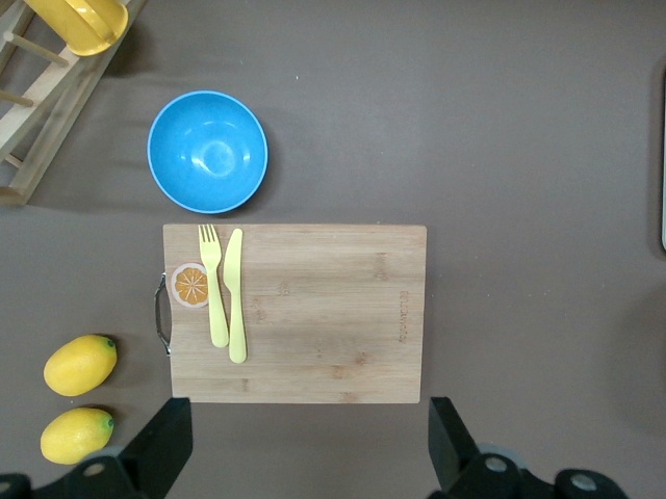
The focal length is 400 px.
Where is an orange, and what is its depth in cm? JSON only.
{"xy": [188, 278], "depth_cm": 50.2}
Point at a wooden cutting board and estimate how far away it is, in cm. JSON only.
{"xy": [334, 291], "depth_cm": 51.1}
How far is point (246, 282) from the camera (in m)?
0.508
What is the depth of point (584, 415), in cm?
55.1
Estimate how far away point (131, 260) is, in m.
0.513
